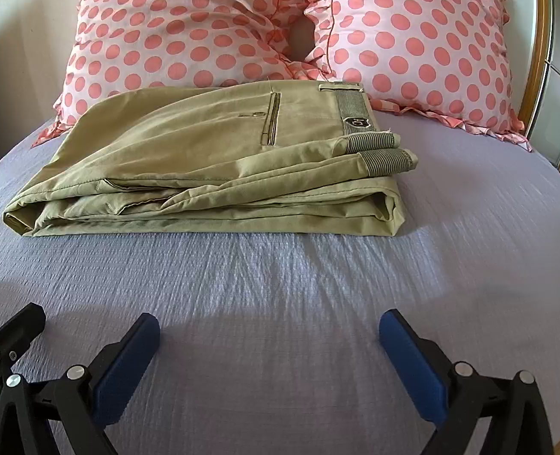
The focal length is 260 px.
Has the spot at pixel (467,110) got more than 0.7 m of space between it and the camera? Yes or no?
no
camera to the spot at pixel (140,92) longer than camera to the spot at pixel (347,334)? Yes or no?
yes
Tell me the distance from the viewpoint to the spot at pixel (180,85). Give it in meters. No need to be exact.
0.33 m
Say the depth of the spot at pixel (442,121). Give it in meters. No need to be exact.
0.33 m
